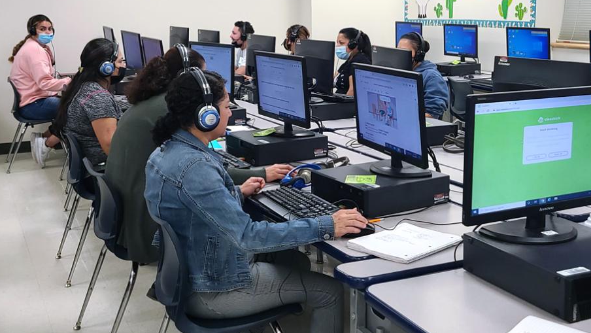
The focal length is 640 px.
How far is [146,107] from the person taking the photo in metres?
2.54

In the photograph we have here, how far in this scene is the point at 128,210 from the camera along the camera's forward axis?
8.18ft

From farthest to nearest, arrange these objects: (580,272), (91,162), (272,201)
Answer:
(91,162) → (272,201) → (580,272)

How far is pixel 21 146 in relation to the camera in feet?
21.3

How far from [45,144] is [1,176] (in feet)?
1.47

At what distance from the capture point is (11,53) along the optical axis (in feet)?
20.9

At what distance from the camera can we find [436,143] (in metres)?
3.07

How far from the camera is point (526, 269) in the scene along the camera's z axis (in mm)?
1454

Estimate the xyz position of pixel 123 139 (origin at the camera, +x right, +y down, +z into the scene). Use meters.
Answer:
(-0.67, -0.10, 2.51)

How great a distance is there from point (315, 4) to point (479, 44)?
6.19 ft

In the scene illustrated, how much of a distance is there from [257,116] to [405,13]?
4.50 m

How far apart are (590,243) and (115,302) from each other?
2.28m

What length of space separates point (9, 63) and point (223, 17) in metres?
2.28

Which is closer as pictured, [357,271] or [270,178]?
[357,271]

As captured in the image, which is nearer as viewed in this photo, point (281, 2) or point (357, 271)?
point (357, 271)

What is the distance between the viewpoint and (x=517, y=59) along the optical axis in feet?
9.43

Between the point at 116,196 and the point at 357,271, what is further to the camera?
the point at 116,196

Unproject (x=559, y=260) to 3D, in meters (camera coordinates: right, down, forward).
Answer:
(0.60, 0.21, 1.46)

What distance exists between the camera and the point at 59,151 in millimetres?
6462

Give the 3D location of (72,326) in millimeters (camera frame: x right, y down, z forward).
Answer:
(-994, 712, 2892)

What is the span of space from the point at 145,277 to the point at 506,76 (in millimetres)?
2078

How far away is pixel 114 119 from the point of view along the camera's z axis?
3.31 m

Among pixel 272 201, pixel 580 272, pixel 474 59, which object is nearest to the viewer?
pixel 580 272
